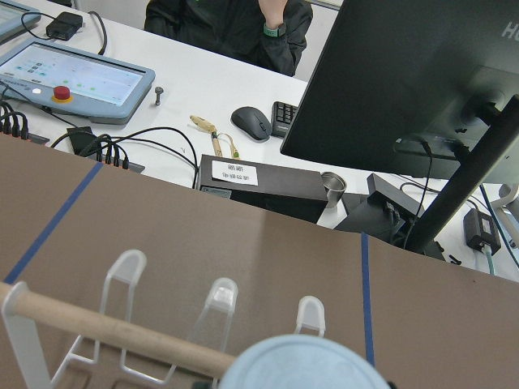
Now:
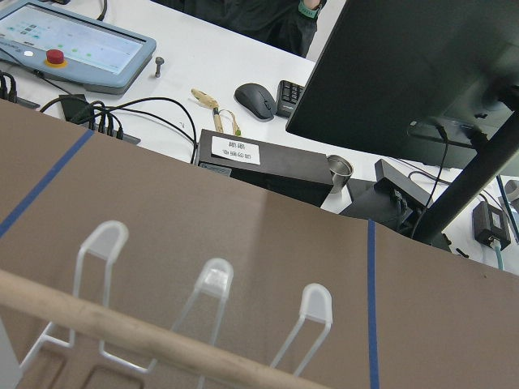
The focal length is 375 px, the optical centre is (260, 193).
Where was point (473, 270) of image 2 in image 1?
[463, 276]
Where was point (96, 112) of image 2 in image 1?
[103, 144]
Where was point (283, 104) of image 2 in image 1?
[277, 125]
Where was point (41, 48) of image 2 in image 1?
[48, 85]
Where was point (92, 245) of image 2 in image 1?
[116, 271]
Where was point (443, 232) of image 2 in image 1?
[435, 240]
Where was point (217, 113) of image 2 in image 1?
[216, 136]
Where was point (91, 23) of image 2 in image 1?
[93, 57]
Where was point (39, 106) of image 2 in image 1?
[49, 140]
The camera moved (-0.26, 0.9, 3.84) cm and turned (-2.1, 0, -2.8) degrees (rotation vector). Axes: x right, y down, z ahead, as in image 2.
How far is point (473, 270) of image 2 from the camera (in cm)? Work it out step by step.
Match in image 1: (463, 276)
Lens distortion: small
Without the rotation = (463, 276) rotated by (2.1, 0, 2.8) degrees = (457, 271)
Parallax in x = 457 - 473 = -16 px
Pixels from centre = 457 - 260 = 197 px
Depth = (focal length * move right - pixels from centre * move ahead) / parallax = (375 * (-0.26) - 197 * 3.84) / (-16) = (-97.5 - 756.48) / (-16) = -853.98 / (-16) = 53.4 cm
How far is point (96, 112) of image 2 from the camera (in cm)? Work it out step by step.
Match in image 1: (103, 144)
Lens distortion: small
Without the rotation = (103, 144) rotated by (2.1, 0, 2.8) degrees = (105, 122)
Parallax in y = 122 - 112 = 10 px
Pixels from centre = 122 - 193 = -71 px
Depth = (focal length * move down - pixels from centre * move ahead) / parallax = (375 * 0.9 - (-71) * 3.84) / 10 = (337.5 - (-272.64)) / 10 = 610.14 / 10 = 61.0 cm
